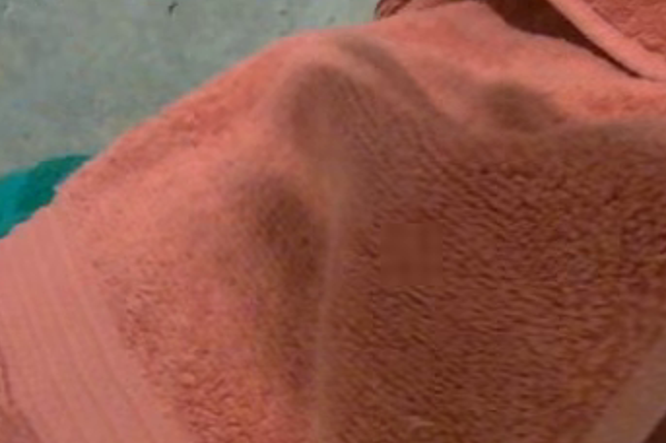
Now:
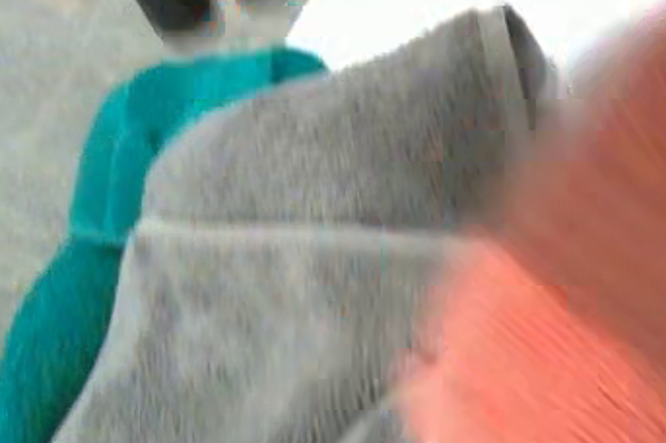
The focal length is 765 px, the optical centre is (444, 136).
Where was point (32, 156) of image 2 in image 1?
out of view
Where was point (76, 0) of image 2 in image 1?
out of view
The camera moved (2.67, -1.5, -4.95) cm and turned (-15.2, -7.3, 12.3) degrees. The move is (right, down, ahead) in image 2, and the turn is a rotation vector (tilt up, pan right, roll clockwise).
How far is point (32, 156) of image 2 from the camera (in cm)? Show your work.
Same point in image 1: out of view, so can't triangulate
Depth by eye ≈ 52.5 cm
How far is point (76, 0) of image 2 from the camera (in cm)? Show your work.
Same point in image 1: out of view, so can't triangulate
Depth by eye ≈ 51.1 cm
